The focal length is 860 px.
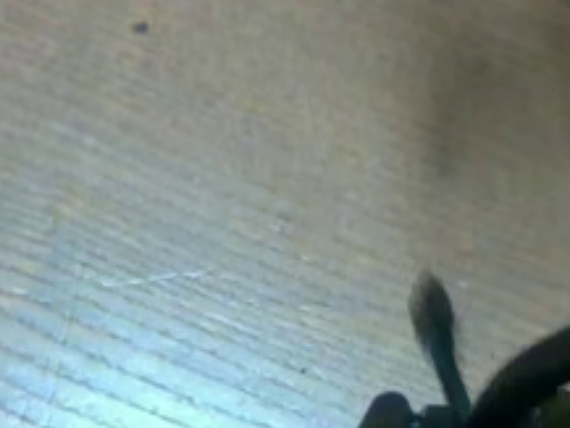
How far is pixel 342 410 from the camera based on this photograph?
24.4 cm

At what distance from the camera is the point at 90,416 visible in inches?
9.79

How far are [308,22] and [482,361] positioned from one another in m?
0.11

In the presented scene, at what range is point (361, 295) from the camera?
244 millimetres

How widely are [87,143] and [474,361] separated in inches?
4.84

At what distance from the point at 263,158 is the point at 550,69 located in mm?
87

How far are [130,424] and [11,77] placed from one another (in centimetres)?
9.9

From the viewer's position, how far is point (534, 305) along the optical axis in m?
0.24

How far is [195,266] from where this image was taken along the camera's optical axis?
0.812ft

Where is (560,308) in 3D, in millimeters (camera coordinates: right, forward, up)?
(80, 241, -28)

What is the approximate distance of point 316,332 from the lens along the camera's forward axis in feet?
0.80

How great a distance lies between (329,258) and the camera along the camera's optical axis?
0.804ft

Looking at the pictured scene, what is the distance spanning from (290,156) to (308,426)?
0.07m

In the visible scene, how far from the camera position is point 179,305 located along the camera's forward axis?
24.8 centimetres

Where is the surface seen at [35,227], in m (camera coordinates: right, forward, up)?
(-0.065, 0.250, -0.003)

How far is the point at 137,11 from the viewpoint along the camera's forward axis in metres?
0.25

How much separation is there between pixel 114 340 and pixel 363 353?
6.7 centimetres

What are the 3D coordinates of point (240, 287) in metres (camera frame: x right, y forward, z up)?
(-0.011, 0.247, -0.020)
